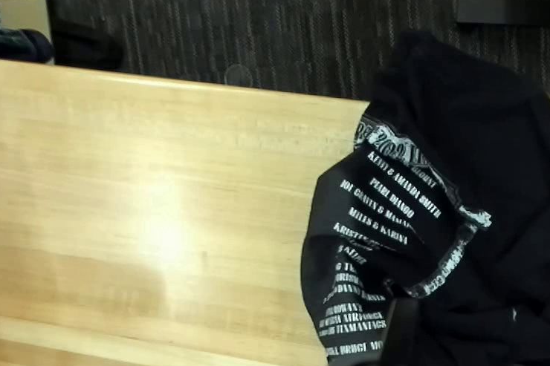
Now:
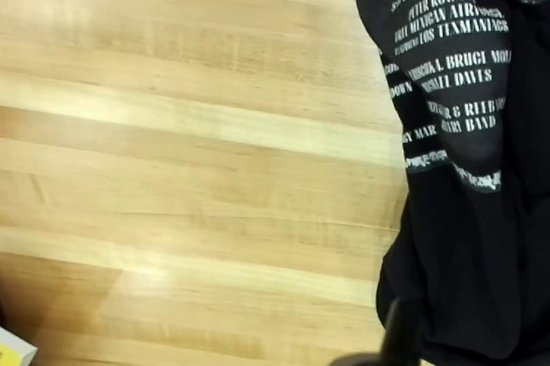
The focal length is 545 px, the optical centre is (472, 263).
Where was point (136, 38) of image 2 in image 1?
[164, 309]
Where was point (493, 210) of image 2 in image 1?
out of view
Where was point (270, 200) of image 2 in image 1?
out of view
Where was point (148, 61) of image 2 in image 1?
[170, 324]
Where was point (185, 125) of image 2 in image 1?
out of view
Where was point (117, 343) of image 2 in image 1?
out of view
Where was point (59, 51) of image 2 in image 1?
[114, 317]
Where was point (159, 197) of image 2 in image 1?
out of view
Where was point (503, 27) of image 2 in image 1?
[383, 323]
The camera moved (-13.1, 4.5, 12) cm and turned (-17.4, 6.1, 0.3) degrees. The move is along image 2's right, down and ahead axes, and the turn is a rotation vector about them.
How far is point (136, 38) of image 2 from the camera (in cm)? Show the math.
In image 1: (164, 309)
Lens distortion: small
Corrected for the turn = (164, 309) rotated by (17.4, -6.1, -0.3) degrees = (74, 141)
Disparity in y = 141 - 38 = 103 px
Pixels from centre = 141 - 263 = -122 px
Depth = (focal length × move down - pixels from centre × move ahead) / disparity = (545 × 4.5 - (-122) × 12) / 103 = (2452.5 - (-1464)) / 103 = 3916.5 / 103 = 38.0 cm
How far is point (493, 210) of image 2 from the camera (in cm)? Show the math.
In image 1: out of view, so can't triangulate
Depth by eye ≈ 33.3 cm
